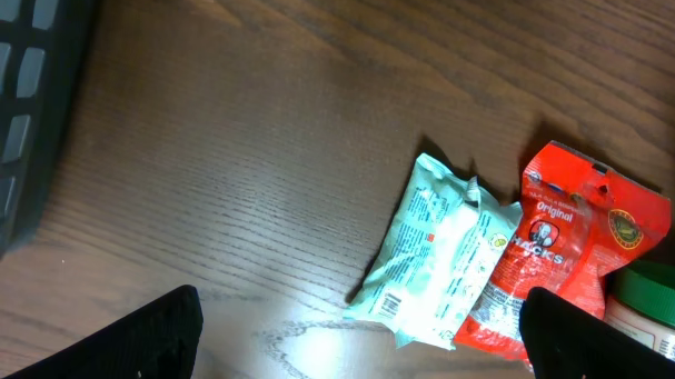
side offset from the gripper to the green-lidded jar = Right: 19.2 centimeters.
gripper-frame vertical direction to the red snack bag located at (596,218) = Down.
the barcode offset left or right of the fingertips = Right: 2.4 centimeters.
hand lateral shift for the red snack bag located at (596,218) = Right: 15.8 centimeters.
